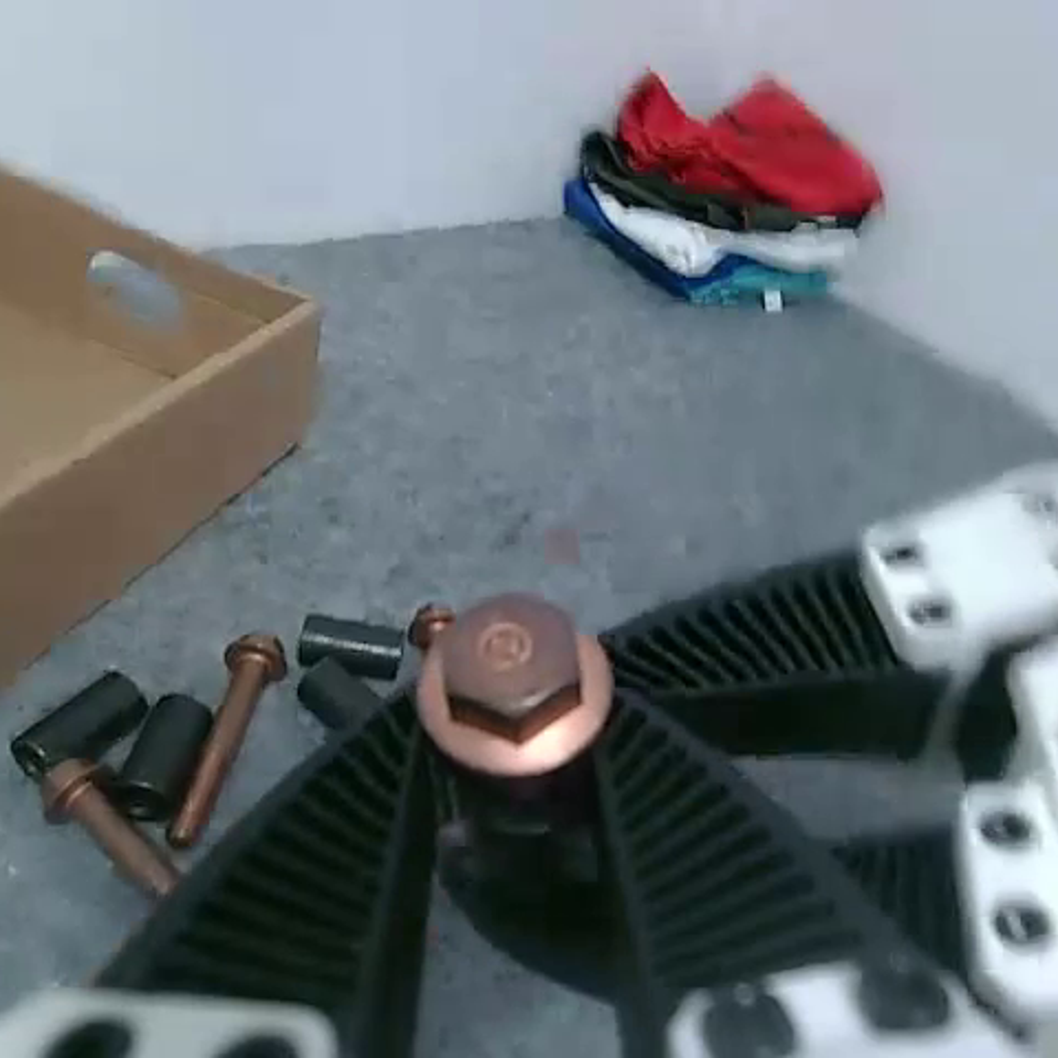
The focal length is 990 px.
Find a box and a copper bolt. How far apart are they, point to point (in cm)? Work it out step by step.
Box: at (87, 384), depth ≈ 43.2 cm
Copper bolt: at (254, 660), depth ≈ 32.7 cm
Difference in the image plane ≈ 15.0 cm
Depth difference = 43.2 - 32.7 = 10.5 cm
Straight-line distance = √(difference in the image plane² + depth difference²) = √(15.0² + 10.5²) = 18.3 cm
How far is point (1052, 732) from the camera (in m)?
0.120
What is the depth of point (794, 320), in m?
0.687
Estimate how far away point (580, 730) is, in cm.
11.3
